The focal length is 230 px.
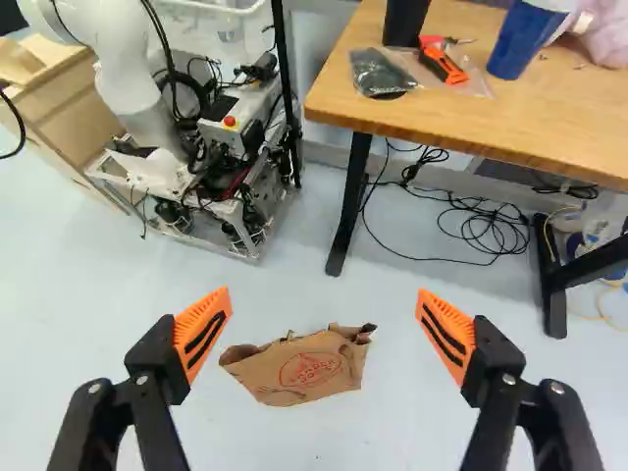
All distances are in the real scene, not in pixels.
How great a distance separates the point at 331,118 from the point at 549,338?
1090 mm

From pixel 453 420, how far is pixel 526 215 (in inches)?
37.87

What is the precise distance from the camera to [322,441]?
71.2 centimetres

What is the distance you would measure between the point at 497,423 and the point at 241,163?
759 millimetres

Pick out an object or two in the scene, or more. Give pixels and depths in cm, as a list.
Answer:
- bag [285, 379]: 63.0 cm

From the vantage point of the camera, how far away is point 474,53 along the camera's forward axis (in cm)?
45.9

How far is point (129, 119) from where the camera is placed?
52.5cm

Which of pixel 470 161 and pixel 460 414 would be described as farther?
pixel 470 161

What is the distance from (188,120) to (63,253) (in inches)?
34.70

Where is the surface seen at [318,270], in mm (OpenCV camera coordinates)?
(-20, 102, 952)

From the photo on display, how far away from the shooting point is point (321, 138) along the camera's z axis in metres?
1.14

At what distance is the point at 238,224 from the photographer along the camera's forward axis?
0.67 m

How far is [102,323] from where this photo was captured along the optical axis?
82.8cm

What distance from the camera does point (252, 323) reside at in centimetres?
84.1

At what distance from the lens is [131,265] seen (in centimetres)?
93.0

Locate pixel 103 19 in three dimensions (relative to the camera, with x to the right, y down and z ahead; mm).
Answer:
(-367, -378, 366)

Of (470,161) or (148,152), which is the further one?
(470,161)

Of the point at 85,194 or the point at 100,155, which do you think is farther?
the point at 85,194
